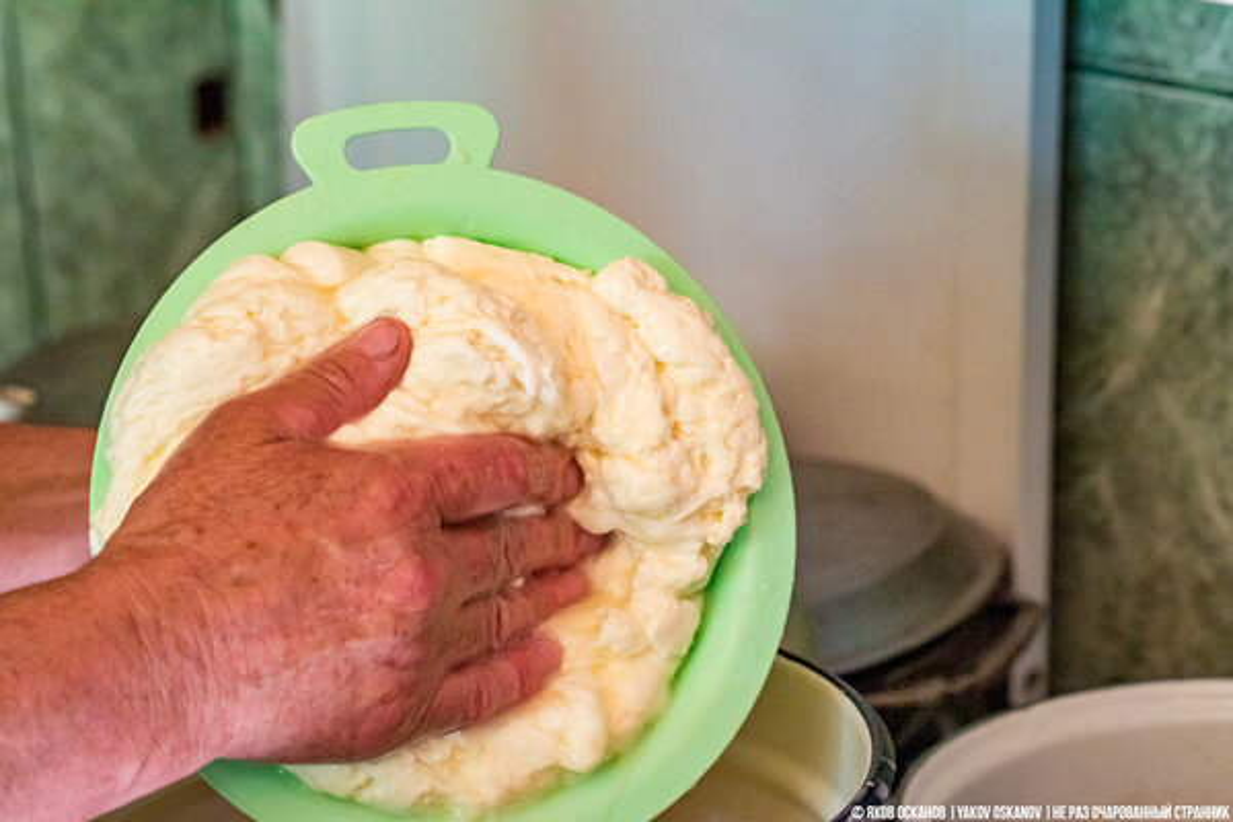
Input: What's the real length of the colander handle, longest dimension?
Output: 7.3 centimeters
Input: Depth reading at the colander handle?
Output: 79.3 centimeters
